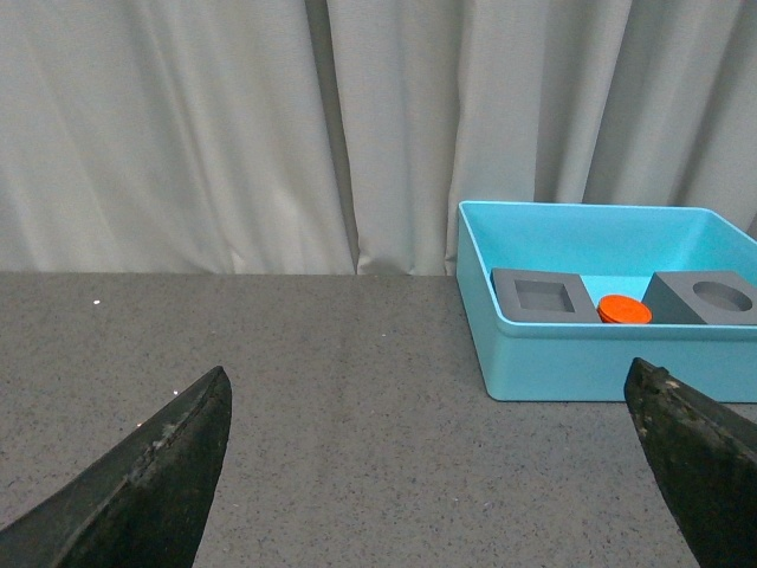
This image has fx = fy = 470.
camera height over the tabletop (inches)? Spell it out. thirteen inches
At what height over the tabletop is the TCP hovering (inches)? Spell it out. ten inches
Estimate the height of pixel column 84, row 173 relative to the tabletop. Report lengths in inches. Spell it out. five inches
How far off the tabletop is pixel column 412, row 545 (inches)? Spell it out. zero inches
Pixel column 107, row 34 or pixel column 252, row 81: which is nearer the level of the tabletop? pixel column 252, row 81
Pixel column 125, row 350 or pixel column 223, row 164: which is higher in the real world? pixel column 223, row 164
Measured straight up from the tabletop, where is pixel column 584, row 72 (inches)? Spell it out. ten inches
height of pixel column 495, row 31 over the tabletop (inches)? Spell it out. twelve inches
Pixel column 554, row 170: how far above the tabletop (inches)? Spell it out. six inches
